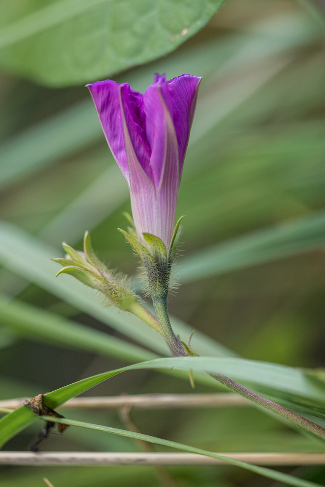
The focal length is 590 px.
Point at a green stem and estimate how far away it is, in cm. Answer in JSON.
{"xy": [167, 325], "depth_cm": 15.0}
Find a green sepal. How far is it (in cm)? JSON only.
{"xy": [81, 275], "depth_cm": 15.9}
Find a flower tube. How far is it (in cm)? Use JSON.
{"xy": [148, 144], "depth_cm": 15.6}
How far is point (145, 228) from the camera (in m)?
0.159
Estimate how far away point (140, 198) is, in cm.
15.9
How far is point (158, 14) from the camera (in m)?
0.197
